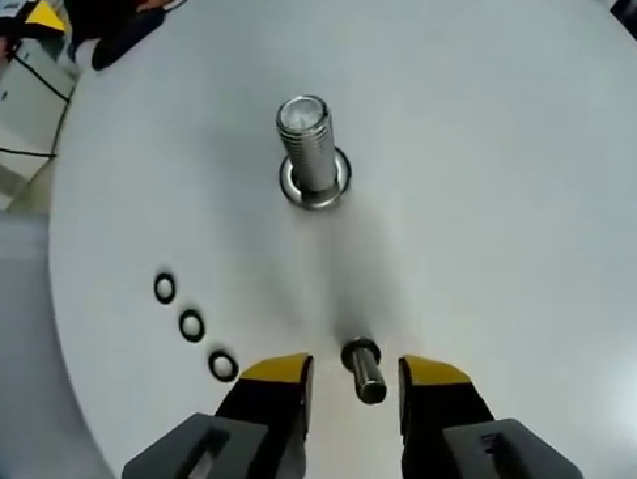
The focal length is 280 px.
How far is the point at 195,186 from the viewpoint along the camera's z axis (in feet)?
0.537

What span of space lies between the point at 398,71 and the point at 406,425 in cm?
20.9

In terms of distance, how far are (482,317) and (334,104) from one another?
0.521ft

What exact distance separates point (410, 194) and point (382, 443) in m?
0.143

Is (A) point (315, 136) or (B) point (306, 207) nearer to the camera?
(A) point (315, 136)

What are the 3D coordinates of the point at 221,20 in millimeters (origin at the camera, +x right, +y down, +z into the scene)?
(-105, -221, 205)

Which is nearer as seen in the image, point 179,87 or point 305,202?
point 305,202

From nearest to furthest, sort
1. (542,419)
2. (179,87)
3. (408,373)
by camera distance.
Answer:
(408,373) → (542,419) → (179,87)

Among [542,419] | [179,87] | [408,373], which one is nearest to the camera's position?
[408,373]

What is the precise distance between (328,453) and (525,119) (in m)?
0.262

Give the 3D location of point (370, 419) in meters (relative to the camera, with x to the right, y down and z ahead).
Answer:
(0.026, 0.098, 0.126)

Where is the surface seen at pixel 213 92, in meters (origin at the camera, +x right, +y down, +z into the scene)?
(-0.082, -0.111, 0.180)

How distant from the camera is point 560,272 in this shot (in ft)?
0.420

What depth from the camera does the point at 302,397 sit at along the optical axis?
7.7 cm

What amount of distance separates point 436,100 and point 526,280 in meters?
0.132

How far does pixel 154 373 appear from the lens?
0.467 feet

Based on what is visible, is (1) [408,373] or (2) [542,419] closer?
(1) [408,373]

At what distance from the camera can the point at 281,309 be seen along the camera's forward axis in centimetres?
14.3

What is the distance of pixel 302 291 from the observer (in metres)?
0.144

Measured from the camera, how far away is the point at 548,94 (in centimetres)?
15.5

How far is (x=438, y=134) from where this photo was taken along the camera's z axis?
155 mm

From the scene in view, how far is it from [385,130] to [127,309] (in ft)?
0.678

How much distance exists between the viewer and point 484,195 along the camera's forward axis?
0.144m
